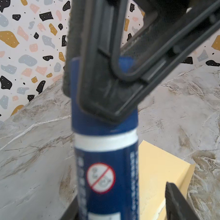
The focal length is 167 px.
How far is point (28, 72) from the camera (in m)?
0.575
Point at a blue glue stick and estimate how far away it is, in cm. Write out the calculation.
Location: (106, 174)
Edge pixels: (74, 150), (138, 147)
Size in the image = √((138 − 74)² + (150 − 147)²) = 64 px
True size ≈ 2.2 cm
Distance from the camera = focal length × true size ÷ size in the image = 167 × 2.2 ÷ 64 = 5.7 cm
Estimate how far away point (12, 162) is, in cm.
38.6
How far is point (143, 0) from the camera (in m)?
0.086
